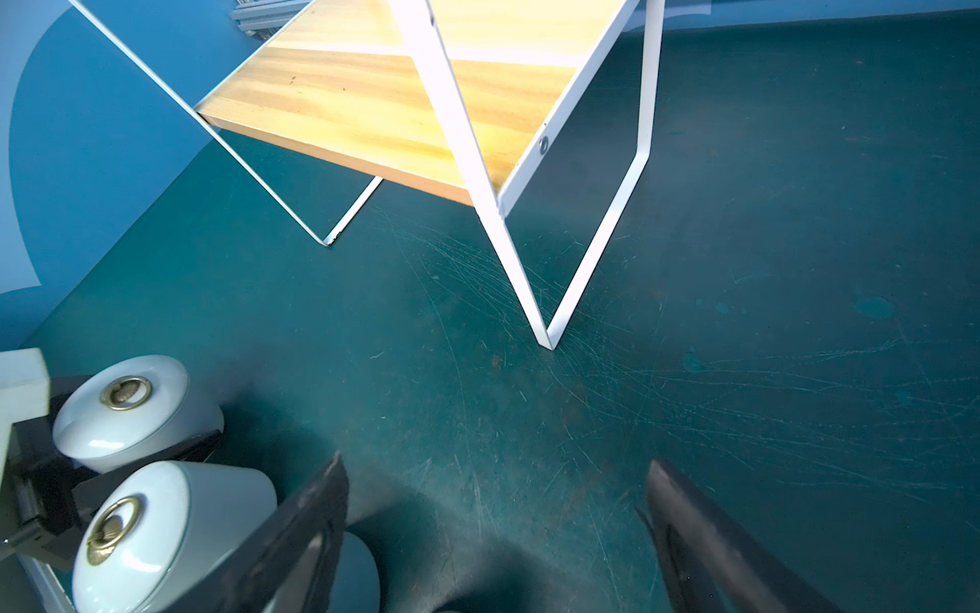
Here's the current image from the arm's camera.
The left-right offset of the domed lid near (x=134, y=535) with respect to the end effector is 20 cm to the left.
